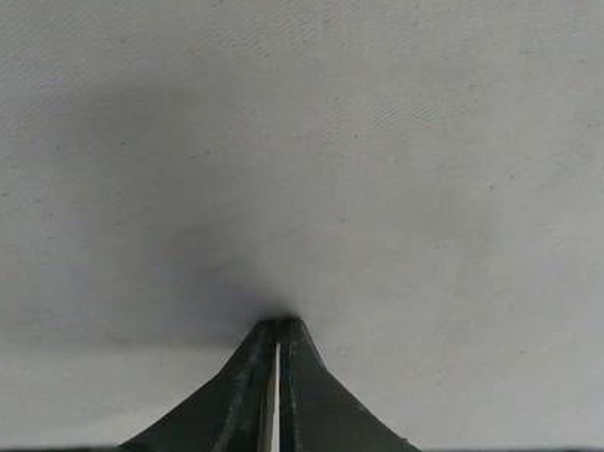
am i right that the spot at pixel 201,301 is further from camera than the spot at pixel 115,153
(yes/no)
yes

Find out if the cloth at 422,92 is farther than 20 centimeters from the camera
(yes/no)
no

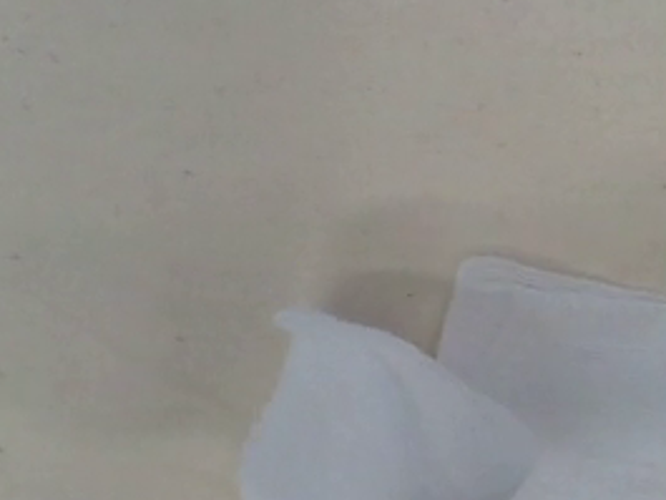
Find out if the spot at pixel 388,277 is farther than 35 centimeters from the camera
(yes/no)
no

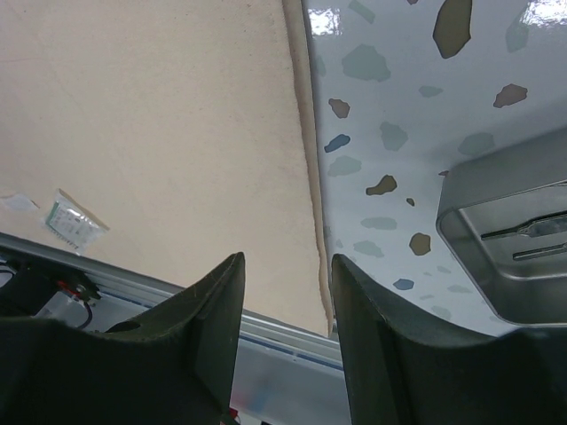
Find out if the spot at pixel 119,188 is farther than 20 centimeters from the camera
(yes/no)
yes

